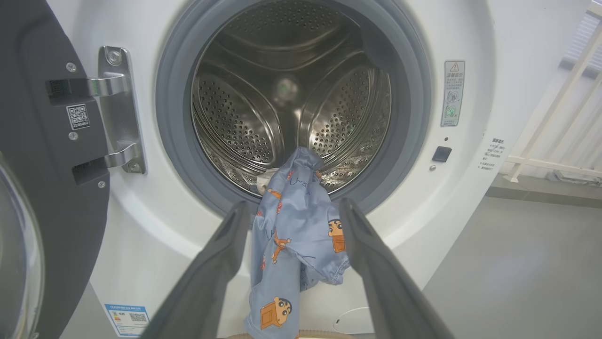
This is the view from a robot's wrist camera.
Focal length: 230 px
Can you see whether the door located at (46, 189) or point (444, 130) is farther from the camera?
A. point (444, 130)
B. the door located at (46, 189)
A
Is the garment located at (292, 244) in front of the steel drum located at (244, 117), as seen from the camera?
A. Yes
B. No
A
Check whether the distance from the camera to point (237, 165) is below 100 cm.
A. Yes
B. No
A
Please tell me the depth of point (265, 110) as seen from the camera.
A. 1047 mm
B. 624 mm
B
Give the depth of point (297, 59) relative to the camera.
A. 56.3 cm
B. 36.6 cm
A
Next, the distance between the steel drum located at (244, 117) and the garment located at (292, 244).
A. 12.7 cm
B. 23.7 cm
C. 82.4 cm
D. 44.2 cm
D
